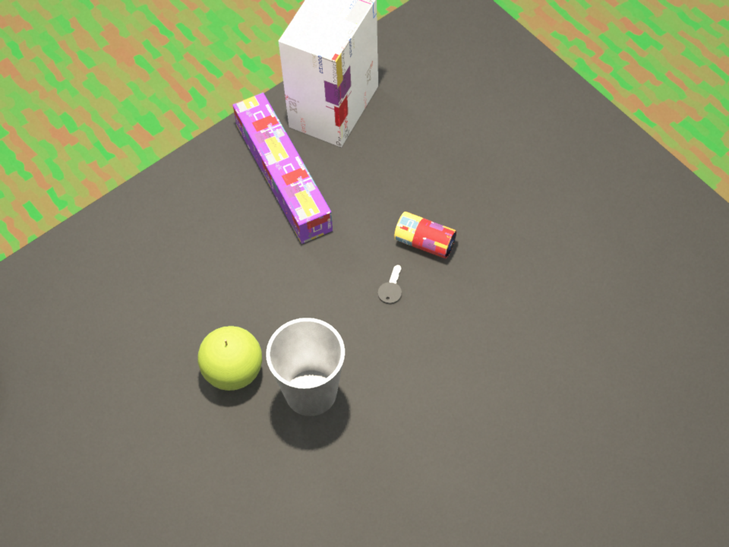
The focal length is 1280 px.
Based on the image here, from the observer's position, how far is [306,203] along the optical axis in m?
1.404

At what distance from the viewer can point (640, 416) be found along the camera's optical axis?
131.1cm

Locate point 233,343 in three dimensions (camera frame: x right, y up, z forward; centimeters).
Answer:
(-13.3, -7.1, 129.6)

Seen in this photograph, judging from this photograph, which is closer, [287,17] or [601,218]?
[601,218]

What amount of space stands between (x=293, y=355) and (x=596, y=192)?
15.93 inches

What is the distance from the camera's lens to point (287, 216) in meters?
1.438

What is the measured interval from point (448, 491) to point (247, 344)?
0.823ft

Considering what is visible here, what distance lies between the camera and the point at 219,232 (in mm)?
1435

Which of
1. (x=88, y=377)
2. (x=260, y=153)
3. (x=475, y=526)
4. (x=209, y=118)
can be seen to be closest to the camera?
(x=475, y=526)

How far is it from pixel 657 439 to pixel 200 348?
0.476 meters

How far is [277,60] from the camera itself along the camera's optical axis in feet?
8.352

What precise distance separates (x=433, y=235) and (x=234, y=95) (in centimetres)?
120.3

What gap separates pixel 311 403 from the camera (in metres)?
1.279

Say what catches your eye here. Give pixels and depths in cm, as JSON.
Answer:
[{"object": "box", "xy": [329, 66], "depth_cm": 136.8}, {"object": "key", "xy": [390, 289], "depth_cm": 138.9}]

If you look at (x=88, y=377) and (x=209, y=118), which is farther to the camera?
(x=209, y=118)

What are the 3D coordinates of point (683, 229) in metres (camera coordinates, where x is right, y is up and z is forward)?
(0.356, 0.050, 1.423)

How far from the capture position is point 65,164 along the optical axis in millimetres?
2429

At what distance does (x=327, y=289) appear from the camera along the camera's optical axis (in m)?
1.395
